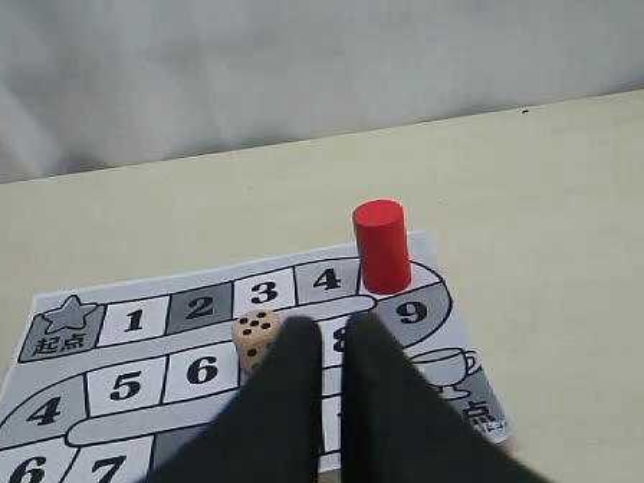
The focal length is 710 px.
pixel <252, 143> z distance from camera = 0.720m
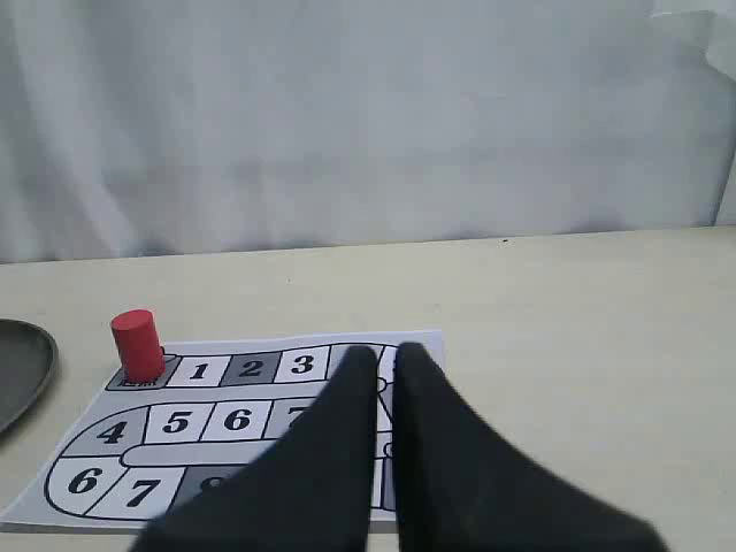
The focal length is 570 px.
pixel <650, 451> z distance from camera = 0.387m
